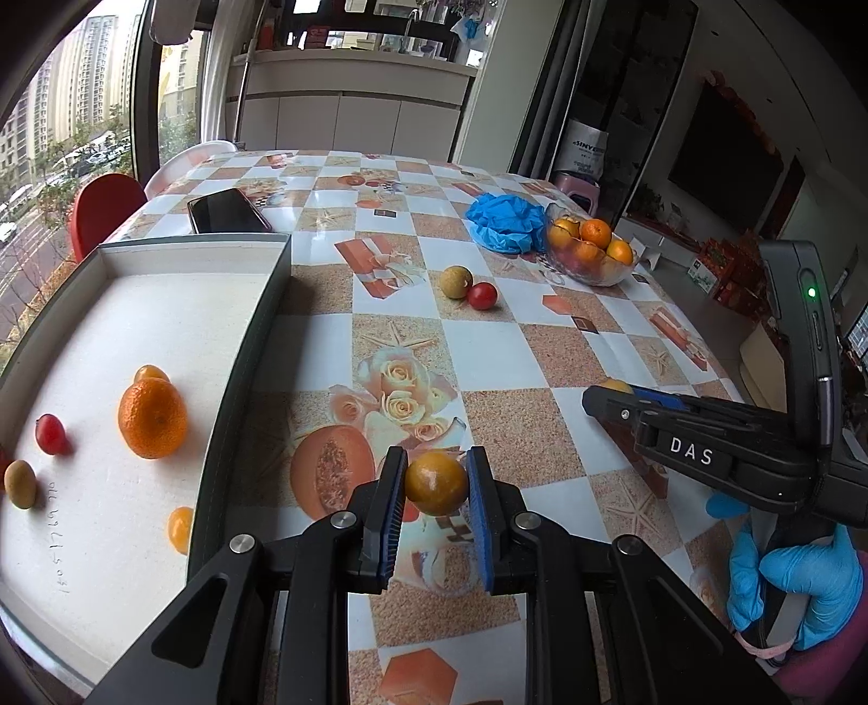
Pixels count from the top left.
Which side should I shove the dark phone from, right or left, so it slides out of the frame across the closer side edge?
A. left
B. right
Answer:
B
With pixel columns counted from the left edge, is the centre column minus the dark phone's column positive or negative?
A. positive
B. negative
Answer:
A
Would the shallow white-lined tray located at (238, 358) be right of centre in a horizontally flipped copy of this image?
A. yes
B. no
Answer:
A
